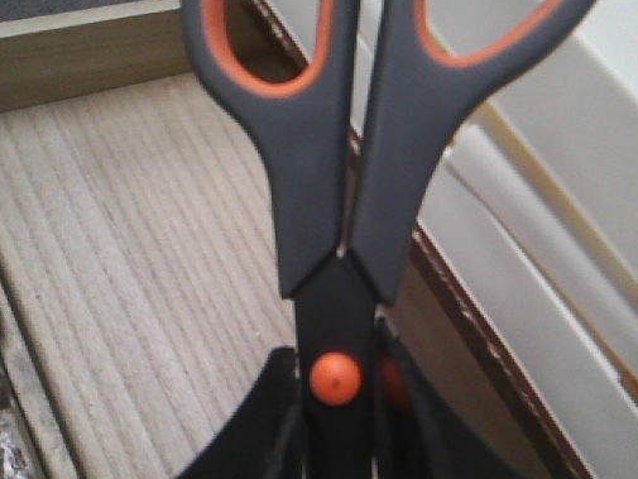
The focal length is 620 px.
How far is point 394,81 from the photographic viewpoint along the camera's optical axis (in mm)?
106

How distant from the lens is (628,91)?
0.556ft

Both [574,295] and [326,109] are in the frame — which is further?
[574,295]

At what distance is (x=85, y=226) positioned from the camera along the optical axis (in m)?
0.300

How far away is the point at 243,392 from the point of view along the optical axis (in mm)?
278

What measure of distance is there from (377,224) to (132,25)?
261mm

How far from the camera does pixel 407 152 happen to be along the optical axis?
111 mm

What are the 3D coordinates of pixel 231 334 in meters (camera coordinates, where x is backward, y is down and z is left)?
(-0.289, 0.044, 0.040)

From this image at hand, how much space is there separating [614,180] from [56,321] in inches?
8.91

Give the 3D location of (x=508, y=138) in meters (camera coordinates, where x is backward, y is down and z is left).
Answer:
(-0.208, -0.034, -0.064)

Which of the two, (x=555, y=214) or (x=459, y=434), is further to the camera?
(x=555, y=214)

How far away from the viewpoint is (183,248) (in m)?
0.305

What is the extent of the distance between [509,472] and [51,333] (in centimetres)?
24.0

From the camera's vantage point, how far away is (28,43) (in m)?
0.297

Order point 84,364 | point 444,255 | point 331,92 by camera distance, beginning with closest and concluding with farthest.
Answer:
point 331,92 < point 444,255 < point 84,364

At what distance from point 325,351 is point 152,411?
18.0 centimetres

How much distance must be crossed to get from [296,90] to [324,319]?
0.040 metres

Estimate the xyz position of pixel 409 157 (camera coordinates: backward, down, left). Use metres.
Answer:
(-0.111, -0.015, -0.016)

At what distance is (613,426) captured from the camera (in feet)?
0.647

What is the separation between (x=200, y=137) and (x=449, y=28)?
16.9cm

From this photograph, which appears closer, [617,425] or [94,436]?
[617,425]

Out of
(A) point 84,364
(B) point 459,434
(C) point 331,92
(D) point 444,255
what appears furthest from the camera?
(A) point 84,364

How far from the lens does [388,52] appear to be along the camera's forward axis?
0.104 meters
